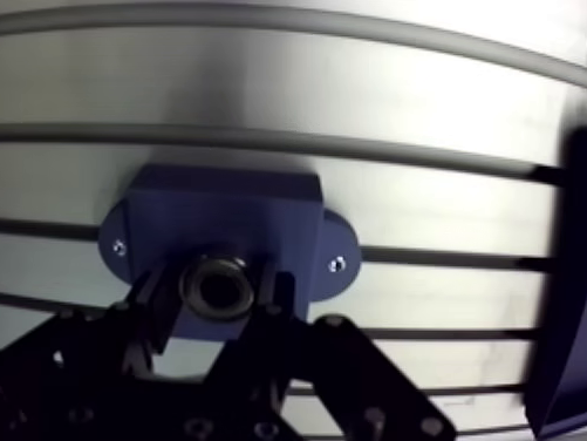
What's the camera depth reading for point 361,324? 22.7cm
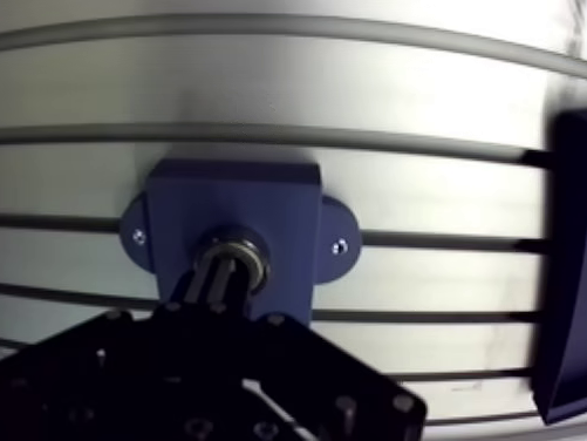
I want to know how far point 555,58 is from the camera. 18.3cm
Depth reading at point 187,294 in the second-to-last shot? 17.3cm
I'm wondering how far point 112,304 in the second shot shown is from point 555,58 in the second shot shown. 27.5cm
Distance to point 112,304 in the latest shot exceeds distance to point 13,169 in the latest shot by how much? 4.1cm
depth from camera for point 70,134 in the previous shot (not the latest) 18.0cm
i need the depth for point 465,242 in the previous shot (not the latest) 20.3cm
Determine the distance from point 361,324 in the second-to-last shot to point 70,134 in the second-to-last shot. 17.0cm
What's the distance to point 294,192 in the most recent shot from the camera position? 18.5cm
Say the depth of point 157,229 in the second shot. 19.2cm
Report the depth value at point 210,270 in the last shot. 16.7cm
